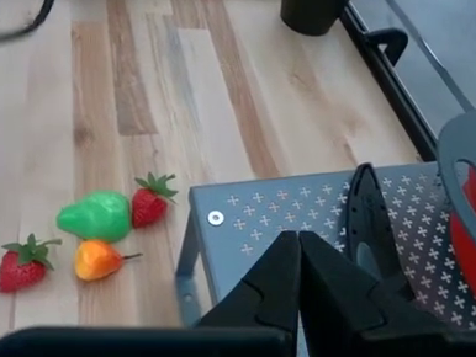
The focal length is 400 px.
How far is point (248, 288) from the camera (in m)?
0.071
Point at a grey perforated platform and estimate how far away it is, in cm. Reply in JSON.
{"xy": [242, 213], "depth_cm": 23.7}
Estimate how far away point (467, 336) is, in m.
0.036
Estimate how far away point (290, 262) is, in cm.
8.2
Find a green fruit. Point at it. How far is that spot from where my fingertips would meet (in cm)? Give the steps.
Where the fingertips would meet: at (299, 248), depth ≈ 10.9 cm
Green fruit: at (96, 218), depth ≈ 33.7 cm
Forward = object depth − fingertip depth = 33.7 − 10.9 = 22.8 cm
Right of the fingertips ≈ -14.9 cm
Down from the fingertips ≈ 1.4 cm
Total distance = √(forward² + right² + down²) = √(22.8² + (-14.9)² + 1.4²) = 27.3 cm
